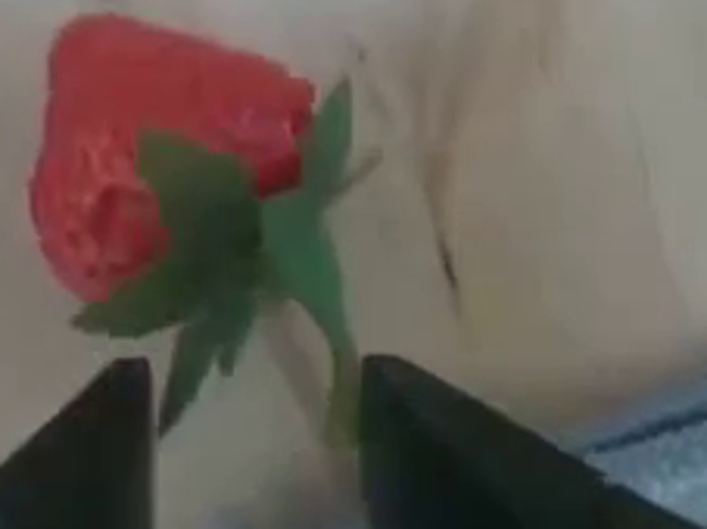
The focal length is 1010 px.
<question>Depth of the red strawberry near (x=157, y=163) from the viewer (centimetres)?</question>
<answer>10.0 cm</answer>
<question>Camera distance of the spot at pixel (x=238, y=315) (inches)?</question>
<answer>4.6 in</answer>
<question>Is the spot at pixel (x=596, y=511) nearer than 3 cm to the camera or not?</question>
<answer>no</answer>
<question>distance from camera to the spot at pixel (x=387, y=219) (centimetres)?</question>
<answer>13.0 cm</answer>
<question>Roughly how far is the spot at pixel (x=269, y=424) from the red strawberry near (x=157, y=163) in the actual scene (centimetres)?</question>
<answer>4.4 cm</answer>
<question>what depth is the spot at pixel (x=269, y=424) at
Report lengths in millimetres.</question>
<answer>131 mm</answer>
